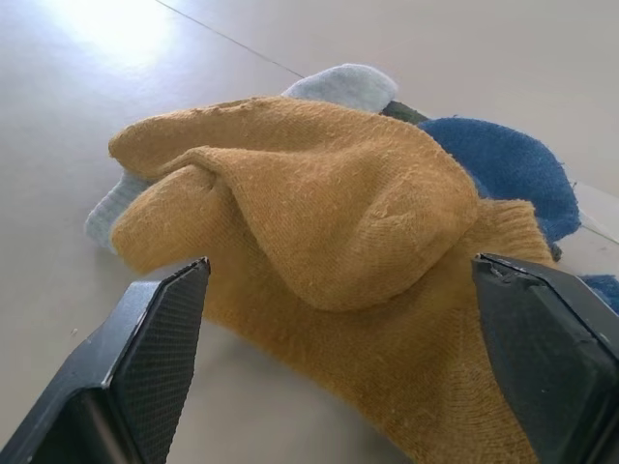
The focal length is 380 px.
Looking at this photo, what's the depth of the bright blue sock @ 503,160 (m)? Number only.
0.159

depth from camera for pixel 141,323
I need it in m. Number only.
0.065

Which one is closer to the lens, the mustard-yellow sock @ 329,232 or pixel 573,306, in this image?
pixel 573,306

What's the camera depth reading for pixel 489,289 (m)? Number only.
0.090

Would you say pixel 346,440 or pixel 296,104 is farther from the camera?
pixel 296,104

Say how far the bright blue sock @ 503,160 is from the mustard-yellow sock @ 329,232. I need it in m. Number only.
0.092

What's the straight distance from pixel 141,323 over to pixel 346,440 (m)? Number only.
0.076

From the camera, how far is pixel 309,261 (m)? Number only.
0.113

